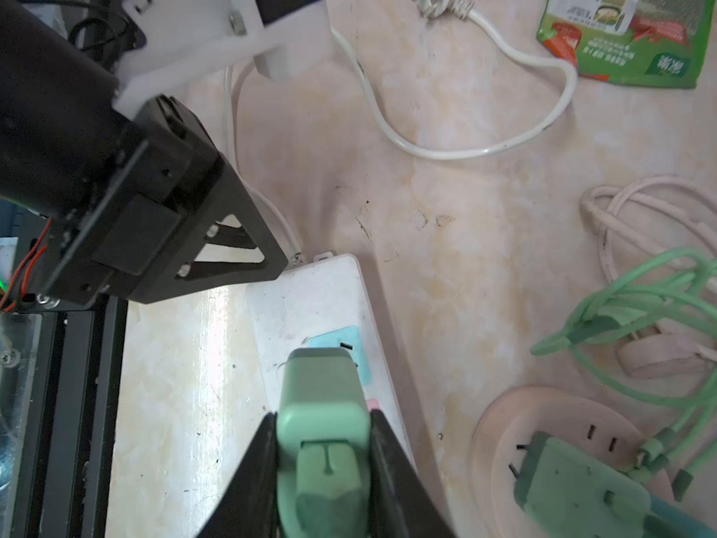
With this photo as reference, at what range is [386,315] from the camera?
0.227 m

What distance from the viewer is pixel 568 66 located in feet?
0.730

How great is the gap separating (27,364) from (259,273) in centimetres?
20.0

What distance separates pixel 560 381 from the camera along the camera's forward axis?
0.755 ft

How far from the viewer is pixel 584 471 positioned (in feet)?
0.510

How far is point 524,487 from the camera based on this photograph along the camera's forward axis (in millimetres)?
182

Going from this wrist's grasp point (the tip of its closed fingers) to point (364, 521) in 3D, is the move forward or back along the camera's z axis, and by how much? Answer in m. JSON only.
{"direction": "back", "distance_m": 0.021}

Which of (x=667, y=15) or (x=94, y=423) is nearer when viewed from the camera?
(x=94, y=423)

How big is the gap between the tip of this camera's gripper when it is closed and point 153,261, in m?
0.087

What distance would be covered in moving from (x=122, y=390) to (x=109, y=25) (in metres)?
0.295

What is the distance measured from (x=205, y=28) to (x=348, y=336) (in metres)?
0.159

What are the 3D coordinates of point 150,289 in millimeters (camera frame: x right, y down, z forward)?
(-88, 8, 118)

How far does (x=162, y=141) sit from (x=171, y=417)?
0.197m

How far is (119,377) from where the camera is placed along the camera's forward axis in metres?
0.210

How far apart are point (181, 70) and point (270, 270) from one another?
0.335ft

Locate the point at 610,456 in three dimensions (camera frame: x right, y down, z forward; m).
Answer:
(0.142, 0.100, 0.197)

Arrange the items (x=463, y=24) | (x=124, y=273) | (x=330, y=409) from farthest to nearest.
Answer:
1. (x=463, y=24)
2. (x=124, y=273)
3. (x=330, y=409)

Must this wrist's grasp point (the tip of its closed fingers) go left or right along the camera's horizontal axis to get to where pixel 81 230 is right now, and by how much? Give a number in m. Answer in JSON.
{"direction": "left", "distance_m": 0.072}

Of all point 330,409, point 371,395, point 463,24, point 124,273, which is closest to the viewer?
point 330,409

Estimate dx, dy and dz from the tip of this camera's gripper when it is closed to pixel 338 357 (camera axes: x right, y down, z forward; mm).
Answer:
(5, -17, 15)

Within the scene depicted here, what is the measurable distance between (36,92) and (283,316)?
14.6cm

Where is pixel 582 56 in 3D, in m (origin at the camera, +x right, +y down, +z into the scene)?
(0.182, -0.164, 0.265)

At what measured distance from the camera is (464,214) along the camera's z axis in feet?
0.797

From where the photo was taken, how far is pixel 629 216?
0.252 m

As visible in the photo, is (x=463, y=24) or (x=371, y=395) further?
(x=463, y=24)

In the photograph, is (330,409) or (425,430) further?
(425,430)

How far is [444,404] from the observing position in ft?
0.727
